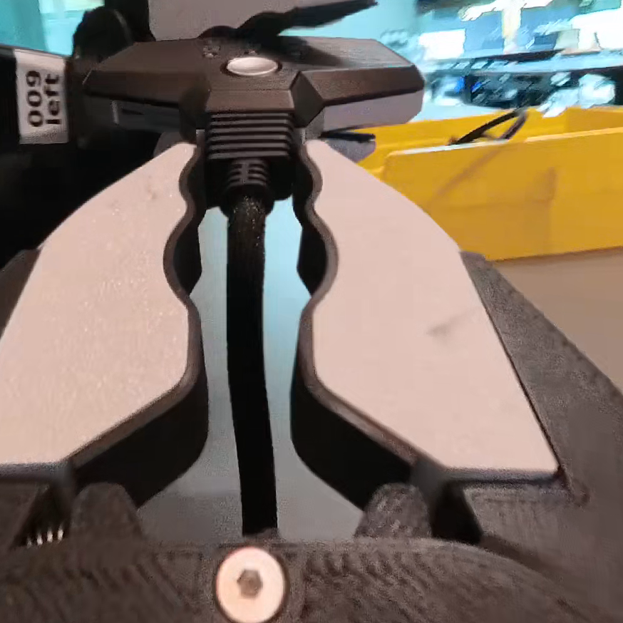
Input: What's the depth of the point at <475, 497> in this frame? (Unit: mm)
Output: 69 mm
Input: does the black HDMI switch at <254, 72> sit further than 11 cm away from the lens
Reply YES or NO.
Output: YES
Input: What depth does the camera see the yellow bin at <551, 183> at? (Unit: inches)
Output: 18.4 in
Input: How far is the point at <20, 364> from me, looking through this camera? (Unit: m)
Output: 0.074 m
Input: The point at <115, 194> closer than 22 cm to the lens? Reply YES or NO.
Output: YES
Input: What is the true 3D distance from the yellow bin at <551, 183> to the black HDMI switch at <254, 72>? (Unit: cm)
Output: 37.9 cm
